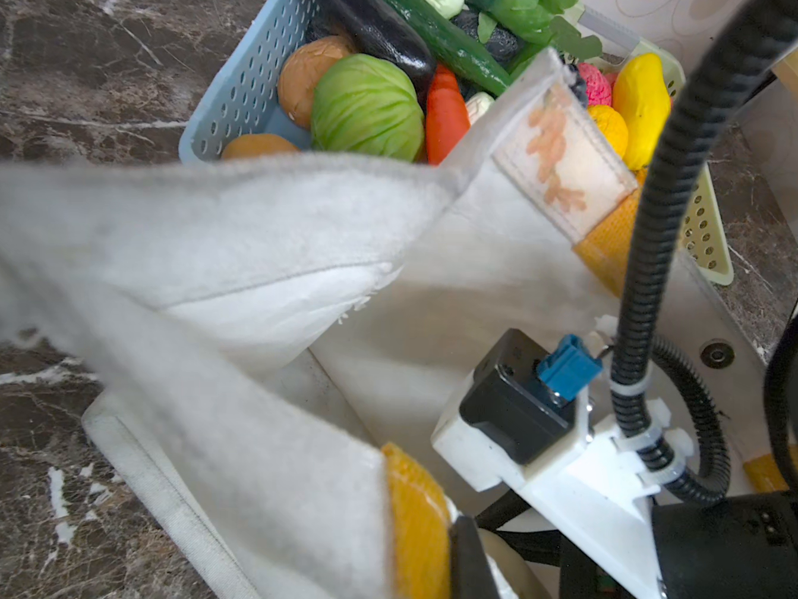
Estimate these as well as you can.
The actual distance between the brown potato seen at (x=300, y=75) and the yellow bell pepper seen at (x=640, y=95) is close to 13 in.
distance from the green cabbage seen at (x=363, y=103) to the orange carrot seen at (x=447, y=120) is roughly 3 in
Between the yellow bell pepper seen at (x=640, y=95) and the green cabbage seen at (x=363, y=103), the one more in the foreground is the green cabbage.
